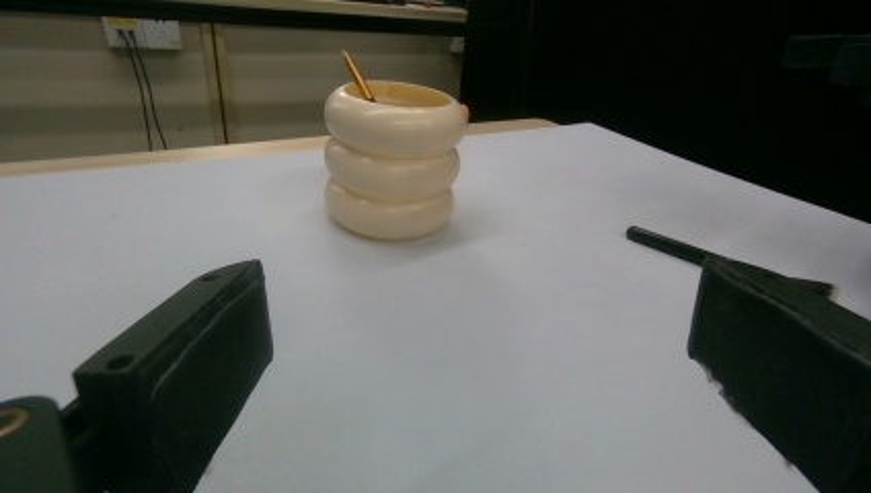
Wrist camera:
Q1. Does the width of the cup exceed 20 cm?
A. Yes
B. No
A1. B.

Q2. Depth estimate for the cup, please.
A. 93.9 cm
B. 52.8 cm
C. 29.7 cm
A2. C.

